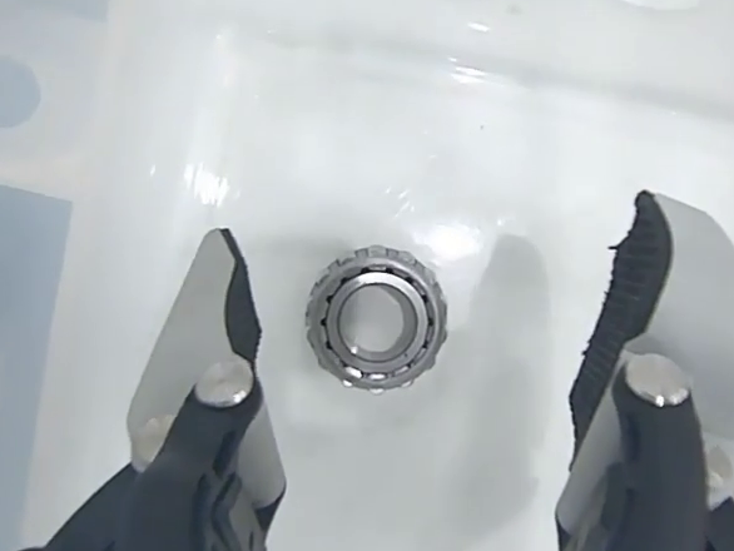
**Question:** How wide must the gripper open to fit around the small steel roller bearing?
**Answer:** 3.5 centimeters

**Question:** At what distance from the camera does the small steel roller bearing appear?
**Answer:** 16.0 centimeters

